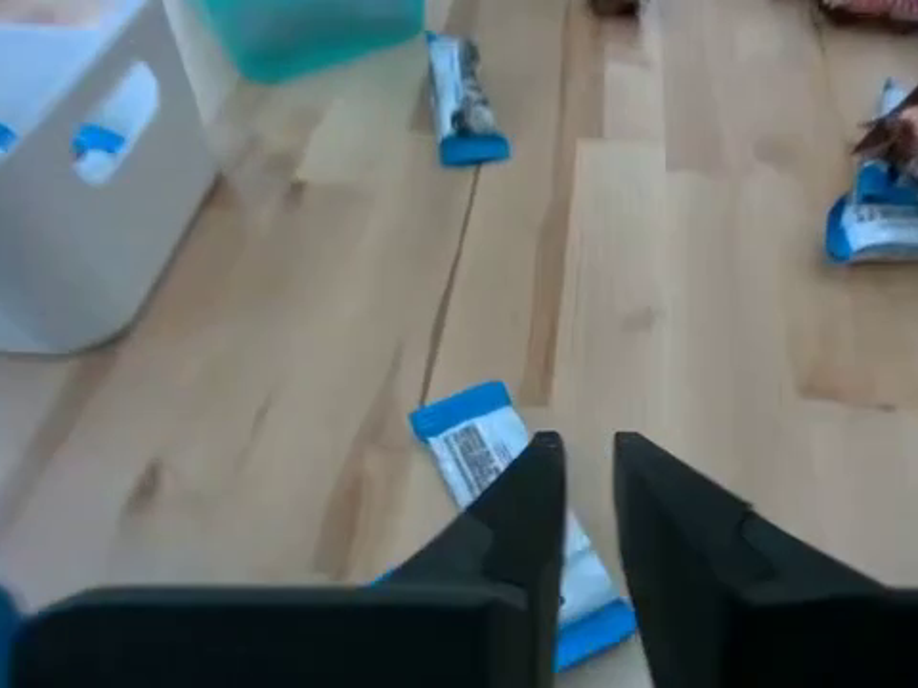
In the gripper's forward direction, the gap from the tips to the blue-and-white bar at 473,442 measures 80 mm.
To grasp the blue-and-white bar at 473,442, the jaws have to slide left.
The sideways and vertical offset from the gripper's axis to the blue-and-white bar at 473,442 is 30 mm left and 40 mm down.
